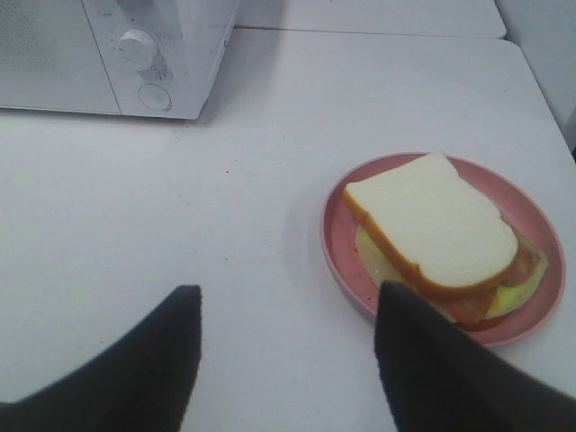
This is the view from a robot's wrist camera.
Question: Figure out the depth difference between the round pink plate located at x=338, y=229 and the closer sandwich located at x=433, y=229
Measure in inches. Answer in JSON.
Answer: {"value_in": 2.2}

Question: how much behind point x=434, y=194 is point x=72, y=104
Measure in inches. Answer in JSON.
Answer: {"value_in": 5.7}

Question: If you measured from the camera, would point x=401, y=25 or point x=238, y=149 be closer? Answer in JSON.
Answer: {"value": "point x=238, y=149"}

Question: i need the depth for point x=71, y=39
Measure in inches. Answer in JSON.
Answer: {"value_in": 18.3}

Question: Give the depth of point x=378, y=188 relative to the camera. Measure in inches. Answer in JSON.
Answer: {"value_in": 15.7}

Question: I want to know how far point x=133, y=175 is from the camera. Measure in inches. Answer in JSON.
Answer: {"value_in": 19.2}

